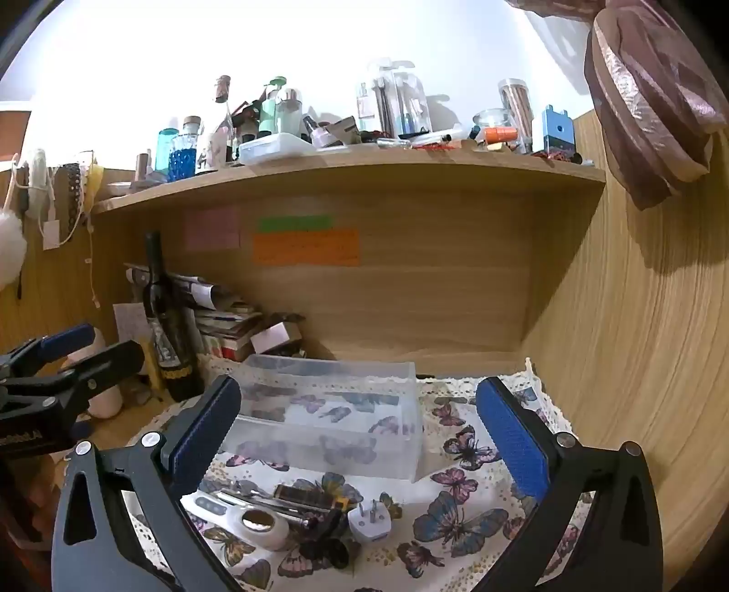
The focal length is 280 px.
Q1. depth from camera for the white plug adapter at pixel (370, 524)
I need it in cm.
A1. 19.3 centimetres

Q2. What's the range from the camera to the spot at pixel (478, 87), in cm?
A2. 38.2 centimetres

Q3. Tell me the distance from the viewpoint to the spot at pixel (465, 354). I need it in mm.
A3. 504 millimetres

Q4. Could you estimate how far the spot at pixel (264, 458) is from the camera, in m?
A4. 0.293 metres

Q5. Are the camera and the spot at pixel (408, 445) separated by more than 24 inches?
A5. no

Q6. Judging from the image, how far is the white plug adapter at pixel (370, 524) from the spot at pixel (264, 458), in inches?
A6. 6.3 inches

